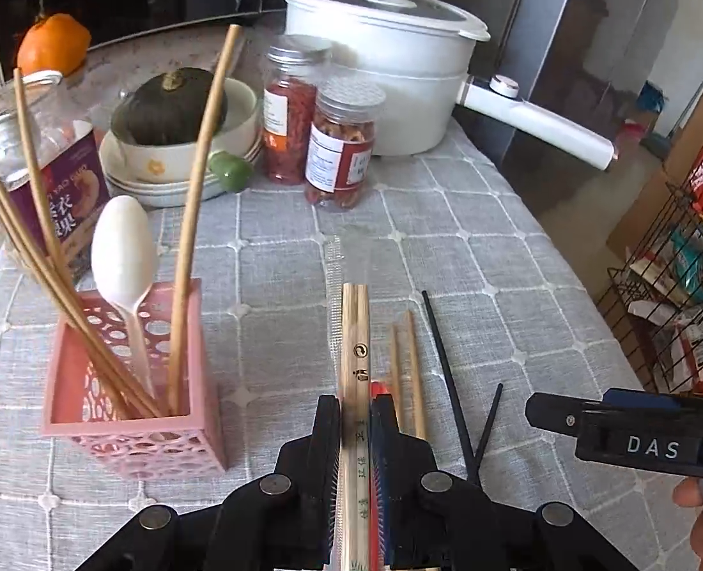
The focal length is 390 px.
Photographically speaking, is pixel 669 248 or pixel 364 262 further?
pixel 669 248

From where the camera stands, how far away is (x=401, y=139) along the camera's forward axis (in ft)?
1.393

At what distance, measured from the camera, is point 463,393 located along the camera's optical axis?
275mm

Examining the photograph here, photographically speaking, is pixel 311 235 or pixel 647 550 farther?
pixel 311 235

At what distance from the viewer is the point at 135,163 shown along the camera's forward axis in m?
0.305

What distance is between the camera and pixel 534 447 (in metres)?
0.250

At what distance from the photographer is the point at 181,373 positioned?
187mm

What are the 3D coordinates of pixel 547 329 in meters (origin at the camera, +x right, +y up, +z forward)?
(0.178, -0.039, 0.324)

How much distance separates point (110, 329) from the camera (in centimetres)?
18.6

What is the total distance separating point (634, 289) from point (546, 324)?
0.346 m

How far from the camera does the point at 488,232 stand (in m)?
0.396

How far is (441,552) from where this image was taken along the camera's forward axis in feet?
0.205

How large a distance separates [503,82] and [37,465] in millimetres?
575

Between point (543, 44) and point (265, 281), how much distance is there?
49.3cm

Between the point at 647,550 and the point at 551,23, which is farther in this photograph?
the point at 551,23

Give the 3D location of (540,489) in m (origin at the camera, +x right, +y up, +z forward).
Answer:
(0.135, -0.144, 0.228)

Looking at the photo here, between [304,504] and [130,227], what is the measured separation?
0.482ft
